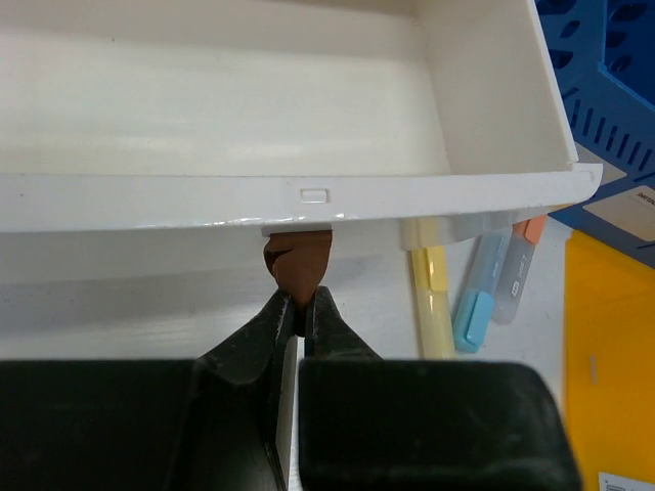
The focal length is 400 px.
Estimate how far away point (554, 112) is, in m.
0.167
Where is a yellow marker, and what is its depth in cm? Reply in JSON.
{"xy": [428, 261], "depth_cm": 28.9}
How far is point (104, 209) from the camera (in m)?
0.095
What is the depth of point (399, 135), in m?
0.219
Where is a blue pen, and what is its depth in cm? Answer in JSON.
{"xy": [476, 304], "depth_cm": 29.5}
